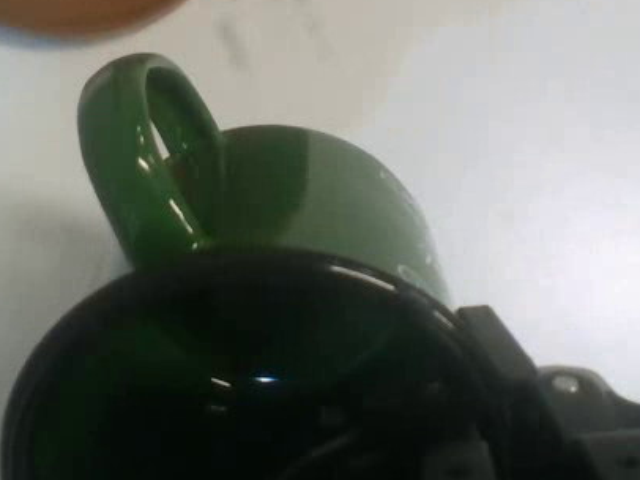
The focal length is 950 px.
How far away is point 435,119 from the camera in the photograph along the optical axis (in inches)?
14.99

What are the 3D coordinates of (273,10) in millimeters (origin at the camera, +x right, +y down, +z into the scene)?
(-19, -92, 380)

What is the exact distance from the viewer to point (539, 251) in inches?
14.94

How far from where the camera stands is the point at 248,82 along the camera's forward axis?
0.376 m

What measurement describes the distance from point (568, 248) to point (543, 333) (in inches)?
1.38

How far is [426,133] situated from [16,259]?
0.167m

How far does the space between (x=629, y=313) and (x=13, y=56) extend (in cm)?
26.2

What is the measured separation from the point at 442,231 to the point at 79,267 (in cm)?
14.2

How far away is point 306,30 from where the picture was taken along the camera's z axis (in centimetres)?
38.0

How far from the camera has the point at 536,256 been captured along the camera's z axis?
14.92 inches

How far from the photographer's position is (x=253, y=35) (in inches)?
14.89

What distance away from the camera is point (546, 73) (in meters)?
0.386

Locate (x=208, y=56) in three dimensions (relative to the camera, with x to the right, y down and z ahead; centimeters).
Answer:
(-4.4, -7.3, 37.6)

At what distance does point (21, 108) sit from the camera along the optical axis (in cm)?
37.0

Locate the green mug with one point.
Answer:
(287,220)
